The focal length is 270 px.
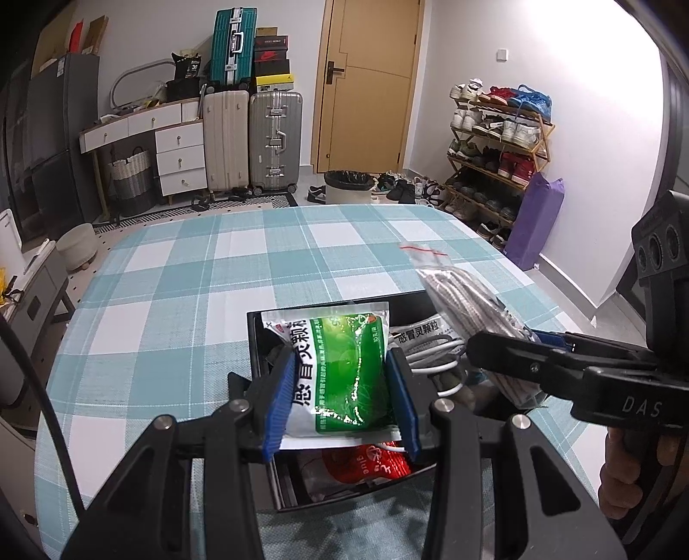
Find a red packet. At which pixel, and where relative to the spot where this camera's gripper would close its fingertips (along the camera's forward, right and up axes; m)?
(366, 465), offset (-0.011, 0.013, -0.062)

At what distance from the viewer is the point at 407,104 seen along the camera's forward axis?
2.024m

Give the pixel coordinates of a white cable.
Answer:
(431, 358)

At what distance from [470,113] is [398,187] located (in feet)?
2.545

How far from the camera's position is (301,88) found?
5.543 feet

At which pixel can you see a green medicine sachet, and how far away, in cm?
(340, 366), 11.4 cm

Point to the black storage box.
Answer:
(344, 495)

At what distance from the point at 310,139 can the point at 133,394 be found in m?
2.313

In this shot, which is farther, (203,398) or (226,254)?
(226,254)

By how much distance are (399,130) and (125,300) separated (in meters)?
2.608

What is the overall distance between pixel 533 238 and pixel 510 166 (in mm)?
419

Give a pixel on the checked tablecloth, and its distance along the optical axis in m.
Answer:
(194, 280), 0.288 m

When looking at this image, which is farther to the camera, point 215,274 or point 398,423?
point 215,274

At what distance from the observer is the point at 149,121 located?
108.7cm

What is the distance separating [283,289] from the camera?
0.963 feet

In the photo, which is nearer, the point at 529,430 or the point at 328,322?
the point at 529,430

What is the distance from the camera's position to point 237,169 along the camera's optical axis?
155.8 centimetres

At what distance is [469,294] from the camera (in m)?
0.127

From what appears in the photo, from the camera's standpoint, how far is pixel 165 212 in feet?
4.759

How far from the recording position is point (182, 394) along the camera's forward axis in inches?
6.88

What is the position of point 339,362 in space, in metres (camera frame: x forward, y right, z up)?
(0.115, -0.002, -0.034)

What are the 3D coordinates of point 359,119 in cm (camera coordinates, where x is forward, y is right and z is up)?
(203.0, 14.8, 149.3)
